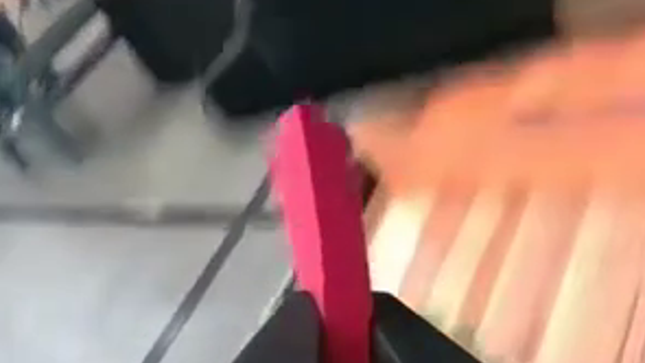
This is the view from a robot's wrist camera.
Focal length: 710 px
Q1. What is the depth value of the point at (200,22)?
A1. 3.668 m from the camera.

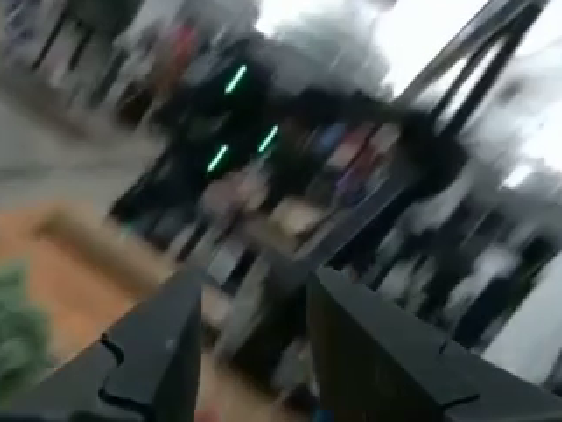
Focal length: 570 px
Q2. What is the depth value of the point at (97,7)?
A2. 4.376 m from the camera.

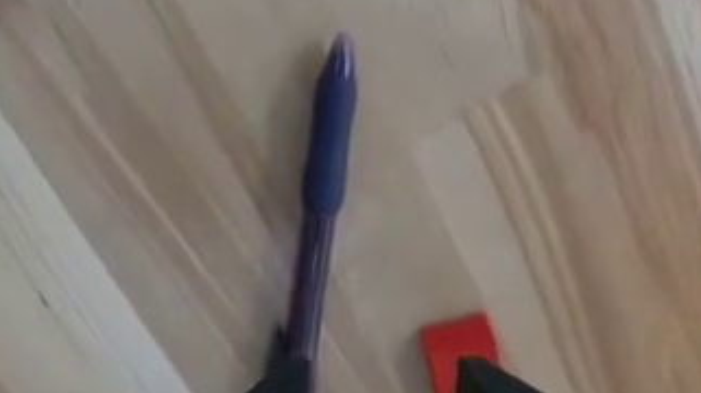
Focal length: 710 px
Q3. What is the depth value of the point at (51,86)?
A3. 0.181 m from the camera.

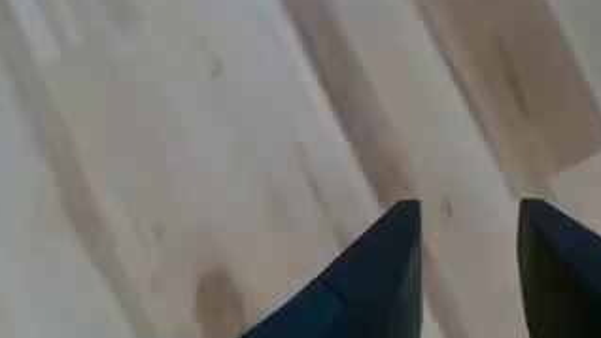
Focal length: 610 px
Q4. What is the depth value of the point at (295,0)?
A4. 0.222 m from the camera.

